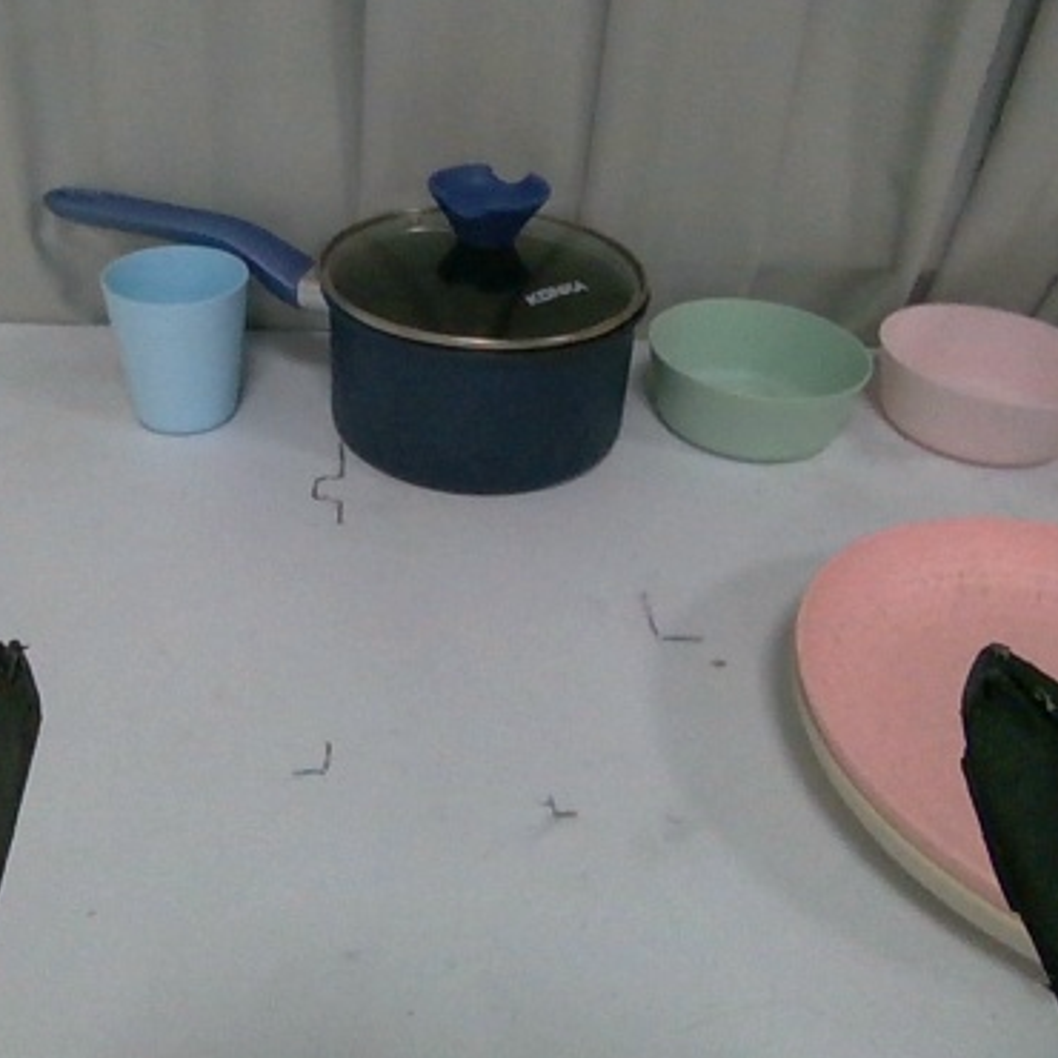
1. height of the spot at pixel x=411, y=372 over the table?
70 millimeters
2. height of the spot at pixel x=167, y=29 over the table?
195 millimeters
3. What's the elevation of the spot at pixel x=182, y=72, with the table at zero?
172 millimeters
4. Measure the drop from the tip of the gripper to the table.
264 millimeters
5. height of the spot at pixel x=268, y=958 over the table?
0 millimeters
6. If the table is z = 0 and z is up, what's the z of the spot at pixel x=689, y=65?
182 millimeters
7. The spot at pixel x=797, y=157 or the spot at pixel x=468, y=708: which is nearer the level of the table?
the spot at pixel x=468, y=708
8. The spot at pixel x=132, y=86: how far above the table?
164 millimeters
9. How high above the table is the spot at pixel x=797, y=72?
179 millimeters
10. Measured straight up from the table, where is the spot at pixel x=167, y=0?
210 millimeters
